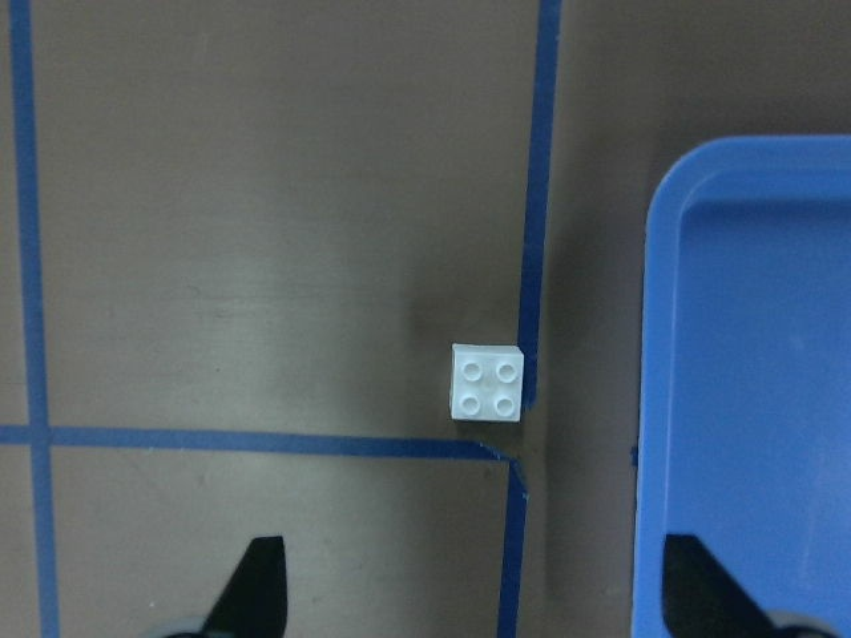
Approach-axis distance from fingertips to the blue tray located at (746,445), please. About 0.114 meters
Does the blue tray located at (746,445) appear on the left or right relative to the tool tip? Right
